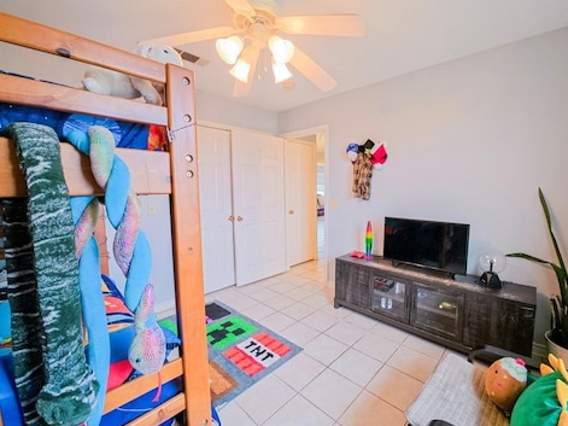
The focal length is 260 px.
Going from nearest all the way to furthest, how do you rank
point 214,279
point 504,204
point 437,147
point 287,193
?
point 504,204 < point 437,147 < point 214,279 < point 287,193

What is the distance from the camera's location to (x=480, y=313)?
5.87 feet

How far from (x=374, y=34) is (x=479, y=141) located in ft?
4.19

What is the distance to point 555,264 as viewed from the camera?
5.49ft

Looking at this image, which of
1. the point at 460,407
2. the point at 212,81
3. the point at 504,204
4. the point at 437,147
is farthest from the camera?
the point at 212,81

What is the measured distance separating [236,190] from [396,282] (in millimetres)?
2237

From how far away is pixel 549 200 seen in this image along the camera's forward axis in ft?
5.64

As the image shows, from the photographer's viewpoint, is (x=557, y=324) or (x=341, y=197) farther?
(x=341, y=197)

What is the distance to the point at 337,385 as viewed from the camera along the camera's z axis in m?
1.74

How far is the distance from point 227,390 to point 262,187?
2471 millimetres

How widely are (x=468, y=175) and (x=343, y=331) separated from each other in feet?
6.07

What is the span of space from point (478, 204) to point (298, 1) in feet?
6.92

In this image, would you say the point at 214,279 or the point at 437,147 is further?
the point at 214,279

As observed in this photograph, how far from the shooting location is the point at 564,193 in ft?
5.42

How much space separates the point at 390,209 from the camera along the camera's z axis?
2700 millimetres

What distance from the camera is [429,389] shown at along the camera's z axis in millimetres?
1145

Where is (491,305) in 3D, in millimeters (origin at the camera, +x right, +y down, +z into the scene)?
(1576, 702, 1736)

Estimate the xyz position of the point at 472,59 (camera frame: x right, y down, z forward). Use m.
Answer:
(1.66, -1.34, 2.03)

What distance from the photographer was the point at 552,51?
5.39 ft

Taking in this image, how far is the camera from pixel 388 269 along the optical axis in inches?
92.3

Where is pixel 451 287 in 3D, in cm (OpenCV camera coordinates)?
(139, 61, 193)

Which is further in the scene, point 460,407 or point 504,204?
point 504,204

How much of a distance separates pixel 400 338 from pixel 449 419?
1.24 metres
